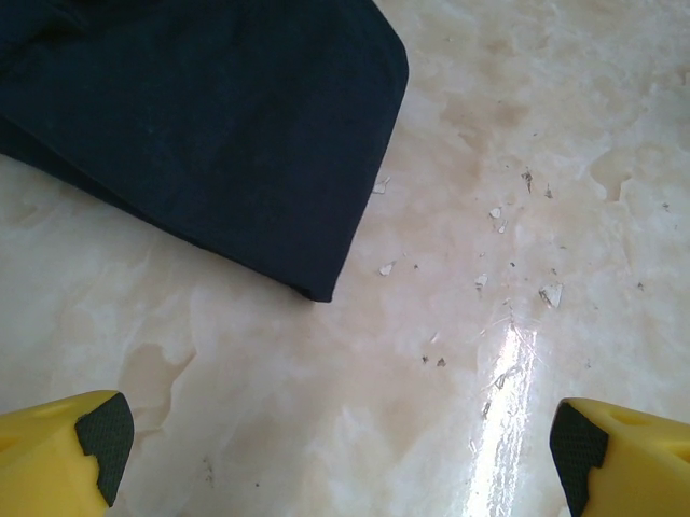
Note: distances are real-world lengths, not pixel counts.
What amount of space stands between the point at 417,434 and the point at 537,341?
0.275 feet

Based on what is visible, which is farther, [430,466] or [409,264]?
[409,264]

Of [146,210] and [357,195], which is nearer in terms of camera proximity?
[146,210]

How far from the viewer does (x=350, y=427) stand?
0.630 feet

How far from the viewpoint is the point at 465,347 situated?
217 millimetres

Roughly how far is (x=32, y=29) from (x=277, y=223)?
171 mm

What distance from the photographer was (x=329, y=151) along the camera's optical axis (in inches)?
9.39

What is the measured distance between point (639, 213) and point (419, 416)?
0.673 ft

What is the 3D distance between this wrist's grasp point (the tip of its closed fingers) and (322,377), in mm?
108

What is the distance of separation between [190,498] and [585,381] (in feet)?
0.652

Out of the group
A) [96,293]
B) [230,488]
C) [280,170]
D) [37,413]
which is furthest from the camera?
[280,170]

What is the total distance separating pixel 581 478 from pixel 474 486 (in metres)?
0.121

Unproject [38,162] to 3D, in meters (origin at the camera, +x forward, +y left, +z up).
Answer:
(0.215, 0.153, 0.051)

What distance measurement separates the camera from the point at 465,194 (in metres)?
0.258

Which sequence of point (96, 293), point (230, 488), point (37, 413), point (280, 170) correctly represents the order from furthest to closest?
point (280, 170) → point (96, 293) → point (230, 488) → point (37, 413)

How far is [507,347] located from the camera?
0.221m

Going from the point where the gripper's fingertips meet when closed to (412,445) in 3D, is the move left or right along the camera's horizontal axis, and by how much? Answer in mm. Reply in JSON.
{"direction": "right", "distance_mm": 33}

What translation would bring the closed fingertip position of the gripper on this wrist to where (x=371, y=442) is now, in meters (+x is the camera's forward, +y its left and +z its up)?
(0.097, -0.014, -0.047)

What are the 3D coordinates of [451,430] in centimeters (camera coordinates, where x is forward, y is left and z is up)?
(19.9, -5.3, -7.9)

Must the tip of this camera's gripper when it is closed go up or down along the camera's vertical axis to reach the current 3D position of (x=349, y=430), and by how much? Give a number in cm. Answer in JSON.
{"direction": "down", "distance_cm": 4.2}

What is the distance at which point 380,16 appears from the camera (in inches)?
11.15

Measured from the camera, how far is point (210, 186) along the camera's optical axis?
218mm

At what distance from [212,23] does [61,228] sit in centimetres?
14.8

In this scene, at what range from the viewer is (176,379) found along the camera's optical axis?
0.618 ft

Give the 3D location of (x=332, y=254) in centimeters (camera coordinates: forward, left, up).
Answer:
(22.0, 0.3, 0.4)

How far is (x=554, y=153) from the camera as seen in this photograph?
0.285 meters

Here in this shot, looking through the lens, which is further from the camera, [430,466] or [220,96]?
[220,96]
